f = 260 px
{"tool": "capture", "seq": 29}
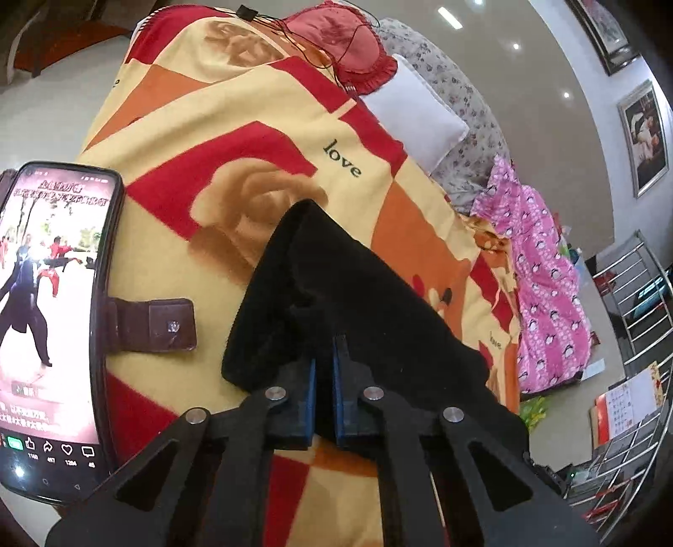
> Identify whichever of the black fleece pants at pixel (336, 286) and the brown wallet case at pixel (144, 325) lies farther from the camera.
The black fleece pants.
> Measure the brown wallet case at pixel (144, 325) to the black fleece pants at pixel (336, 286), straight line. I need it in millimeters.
107mm.
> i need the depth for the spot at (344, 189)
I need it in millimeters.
255mm.
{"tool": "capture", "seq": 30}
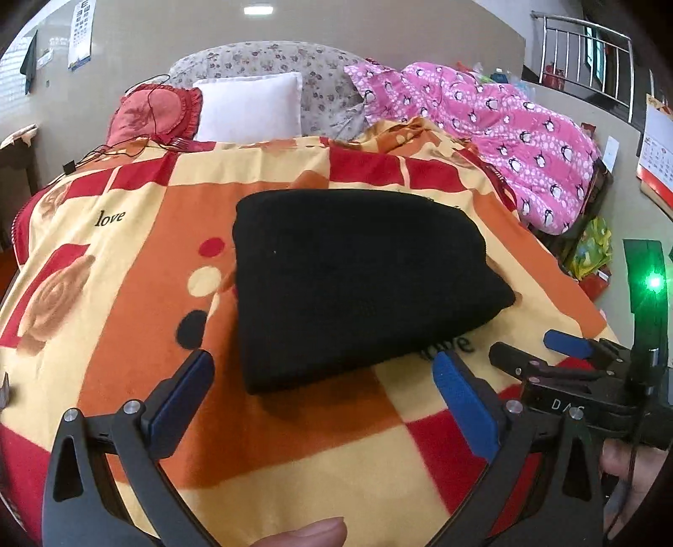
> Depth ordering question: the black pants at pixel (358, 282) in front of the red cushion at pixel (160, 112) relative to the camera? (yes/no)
Yes.
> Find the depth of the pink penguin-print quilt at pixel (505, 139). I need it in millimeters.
661mm.
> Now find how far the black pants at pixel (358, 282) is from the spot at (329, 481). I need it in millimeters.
112mm.
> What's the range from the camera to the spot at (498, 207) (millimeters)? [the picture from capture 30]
365mm.
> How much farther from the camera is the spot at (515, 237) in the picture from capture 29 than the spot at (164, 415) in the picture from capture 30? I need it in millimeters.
989mm.
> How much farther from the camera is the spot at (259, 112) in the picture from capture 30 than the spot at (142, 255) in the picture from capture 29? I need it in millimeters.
597mm.
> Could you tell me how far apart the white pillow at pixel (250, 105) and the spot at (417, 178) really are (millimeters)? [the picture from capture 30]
638mm.
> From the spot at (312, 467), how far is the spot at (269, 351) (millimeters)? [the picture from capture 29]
74mm.
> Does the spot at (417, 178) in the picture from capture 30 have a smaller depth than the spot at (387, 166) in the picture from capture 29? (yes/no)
No.
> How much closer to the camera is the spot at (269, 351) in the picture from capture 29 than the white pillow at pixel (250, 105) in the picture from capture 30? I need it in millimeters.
572mm.
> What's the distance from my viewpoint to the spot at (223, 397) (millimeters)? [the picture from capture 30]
128mm.
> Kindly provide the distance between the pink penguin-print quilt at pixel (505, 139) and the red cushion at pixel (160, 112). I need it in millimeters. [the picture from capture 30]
1212mm.
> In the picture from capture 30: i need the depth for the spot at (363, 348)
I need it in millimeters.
125mm.
